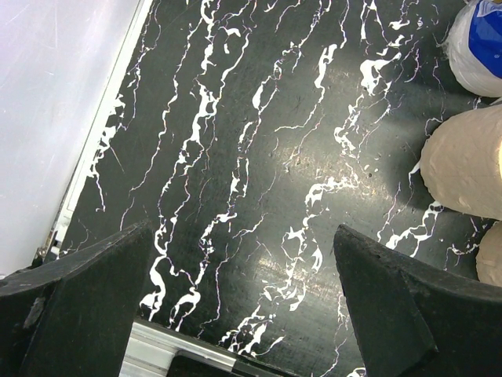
Is the end effector's horizontal position to the left of the gripped tan roll at pixel (460,155)?
1. No
2. Yes
2
For reaching the plastic-wrapped roll at pixel (473,43), does the gripped tan roll at pixel (460,155) go up or down in the picture?
1. up
2. down
1
Is the plastic-wrapped roll at pixel (473,43) to the left of the parallel jaws?
1. No
2. Yes
1
